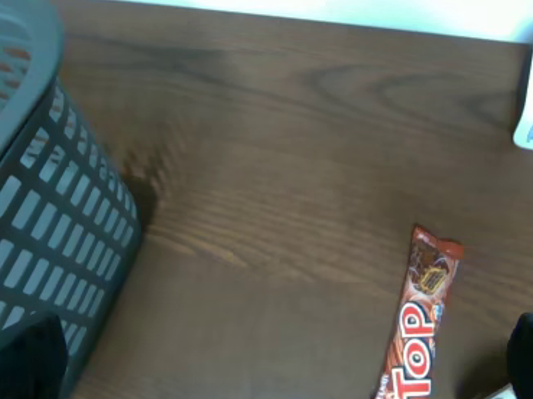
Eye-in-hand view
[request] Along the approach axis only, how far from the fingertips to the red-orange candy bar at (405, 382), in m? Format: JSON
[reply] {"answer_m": 0.220}
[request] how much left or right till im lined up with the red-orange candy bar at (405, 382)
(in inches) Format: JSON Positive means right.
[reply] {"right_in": 4.3}
